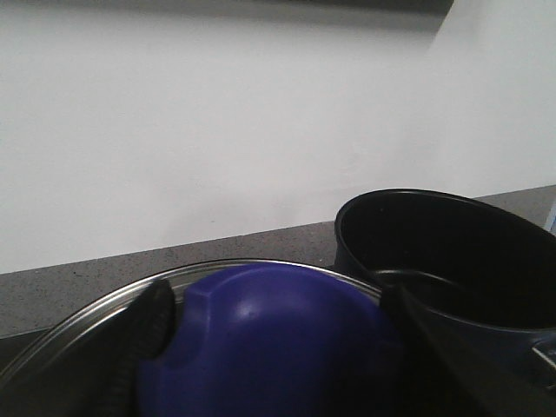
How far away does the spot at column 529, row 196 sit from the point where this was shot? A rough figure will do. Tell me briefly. Around 765 mm.
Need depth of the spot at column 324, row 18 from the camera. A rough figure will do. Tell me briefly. About 469 mm.
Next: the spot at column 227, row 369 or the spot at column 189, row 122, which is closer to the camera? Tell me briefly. I'd say the spot at column 227, row 369.
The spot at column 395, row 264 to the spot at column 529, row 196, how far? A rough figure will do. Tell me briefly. They're about 484 mm apart.
